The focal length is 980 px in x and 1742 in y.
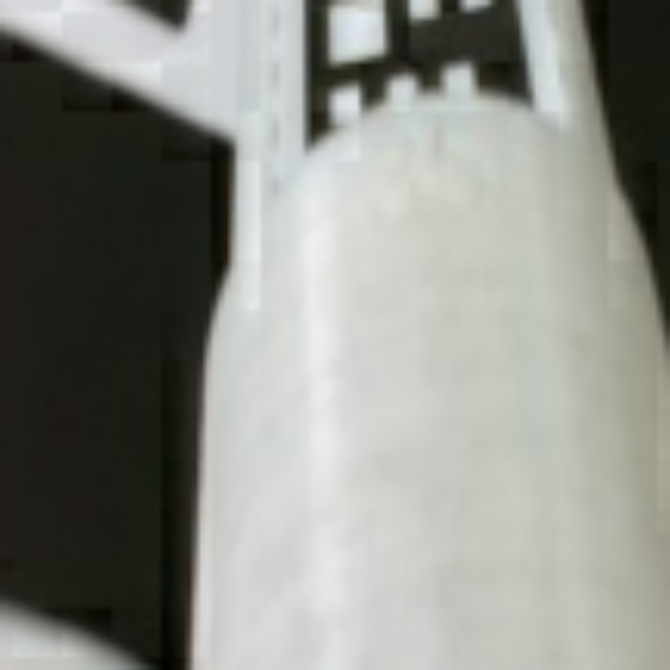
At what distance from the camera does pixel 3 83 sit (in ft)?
0.69

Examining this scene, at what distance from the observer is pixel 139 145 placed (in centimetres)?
20.7

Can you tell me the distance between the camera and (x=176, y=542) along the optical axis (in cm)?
18.0

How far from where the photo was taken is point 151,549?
0.18 m

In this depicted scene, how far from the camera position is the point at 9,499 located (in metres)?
0.18

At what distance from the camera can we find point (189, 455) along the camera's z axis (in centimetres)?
18.6

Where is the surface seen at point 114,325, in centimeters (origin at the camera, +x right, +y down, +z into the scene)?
(-4.2, -0.1, 19.3)

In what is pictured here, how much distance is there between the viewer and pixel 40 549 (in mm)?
179

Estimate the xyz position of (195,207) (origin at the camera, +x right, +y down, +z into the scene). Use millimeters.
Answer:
(-28, -15, 203)

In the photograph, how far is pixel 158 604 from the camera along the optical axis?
17.6 centimetres

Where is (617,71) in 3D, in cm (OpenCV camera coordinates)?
(6.5, -3.4, 22.0)

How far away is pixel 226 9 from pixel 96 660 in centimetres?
9.5

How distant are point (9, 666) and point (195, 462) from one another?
0.135ft

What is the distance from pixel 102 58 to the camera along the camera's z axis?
0.697 ft
